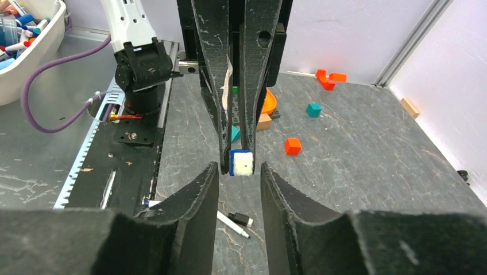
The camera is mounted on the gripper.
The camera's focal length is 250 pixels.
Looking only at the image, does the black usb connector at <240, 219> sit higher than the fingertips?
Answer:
No.
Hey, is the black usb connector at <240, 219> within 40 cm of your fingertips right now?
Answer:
Yes.
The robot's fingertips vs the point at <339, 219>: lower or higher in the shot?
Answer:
Higher.
